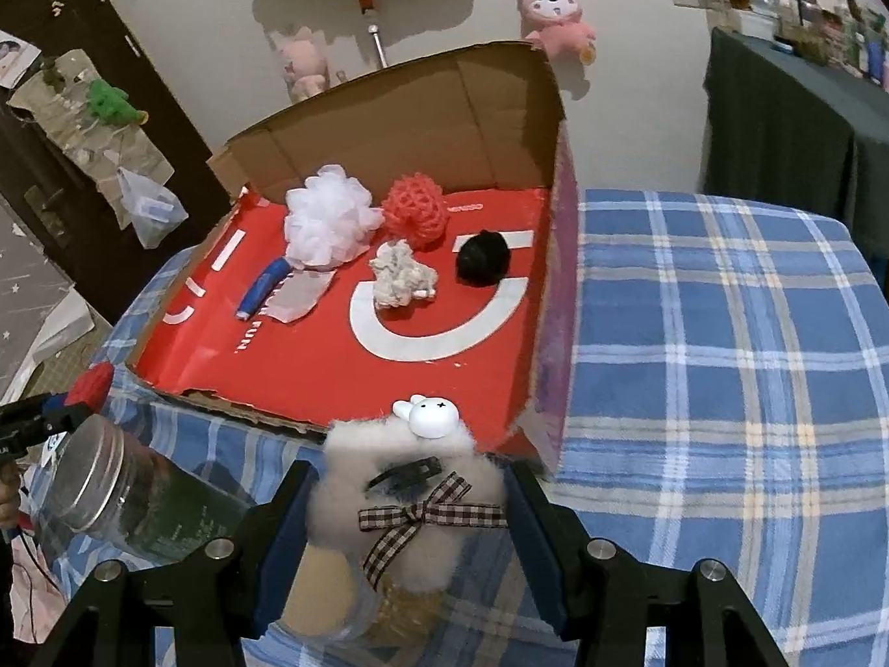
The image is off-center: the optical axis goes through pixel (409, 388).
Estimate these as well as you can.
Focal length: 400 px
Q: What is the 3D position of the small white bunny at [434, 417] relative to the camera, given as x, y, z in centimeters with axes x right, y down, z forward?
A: (0.8, 1.5, 12.1)
